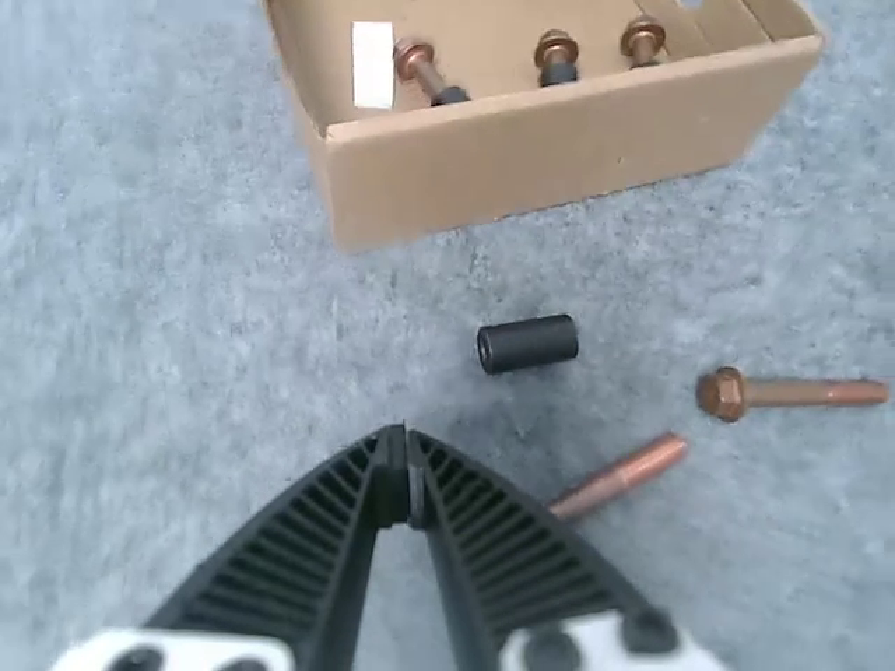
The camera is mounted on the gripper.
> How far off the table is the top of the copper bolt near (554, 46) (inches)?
about 0.8 inches
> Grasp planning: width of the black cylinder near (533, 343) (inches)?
about 0.7 inches
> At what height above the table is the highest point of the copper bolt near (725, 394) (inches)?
about 0.7 inches
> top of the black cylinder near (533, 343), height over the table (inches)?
about 0.7 inches
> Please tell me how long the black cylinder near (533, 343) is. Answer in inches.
about 1.4 inches
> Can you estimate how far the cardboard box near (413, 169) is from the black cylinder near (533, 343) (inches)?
about 2.9 inches
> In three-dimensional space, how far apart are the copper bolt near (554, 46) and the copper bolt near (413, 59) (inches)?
about 2.5 inches
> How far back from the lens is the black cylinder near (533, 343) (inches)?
about 9.0 inches
